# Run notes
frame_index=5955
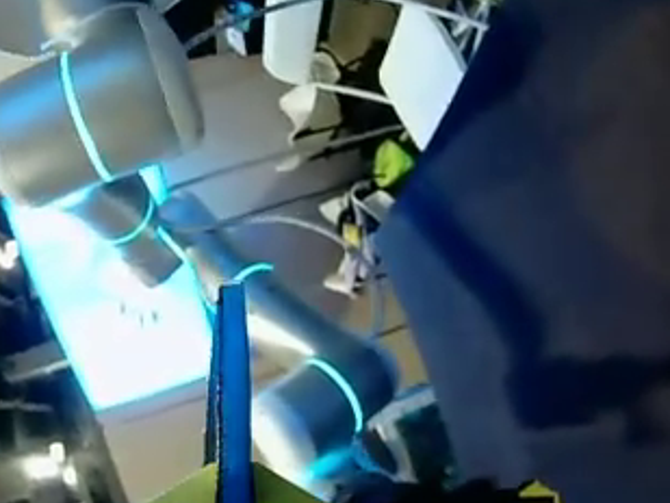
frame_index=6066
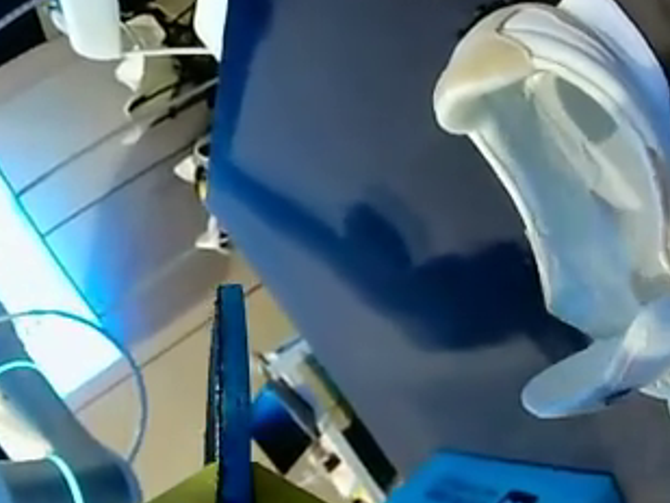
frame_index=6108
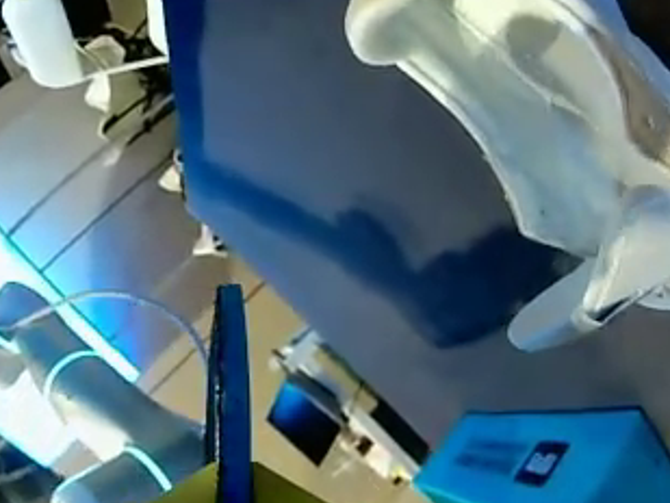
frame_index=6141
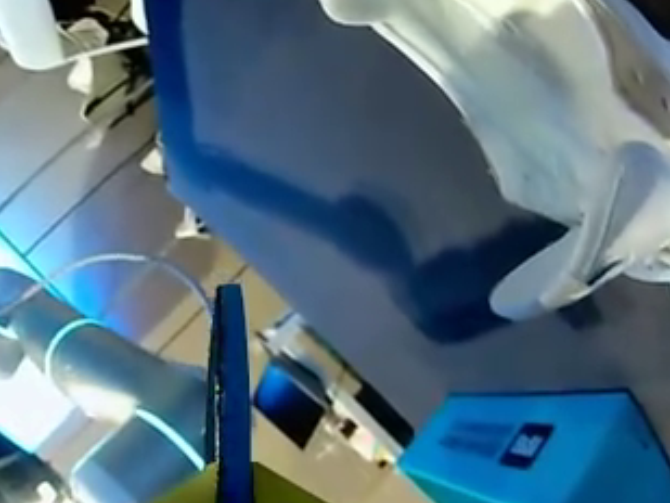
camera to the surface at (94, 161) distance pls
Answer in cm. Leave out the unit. 196.4
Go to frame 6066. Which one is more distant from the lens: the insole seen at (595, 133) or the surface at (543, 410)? insole seen at (595, 133)
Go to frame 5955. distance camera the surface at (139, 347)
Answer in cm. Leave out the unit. 178.9
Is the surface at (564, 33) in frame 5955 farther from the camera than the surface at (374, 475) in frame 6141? no
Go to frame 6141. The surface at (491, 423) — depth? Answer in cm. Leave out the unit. 51.7
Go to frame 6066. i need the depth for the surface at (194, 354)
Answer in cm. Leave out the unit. 219.8
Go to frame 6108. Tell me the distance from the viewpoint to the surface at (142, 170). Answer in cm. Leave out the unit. 209.5
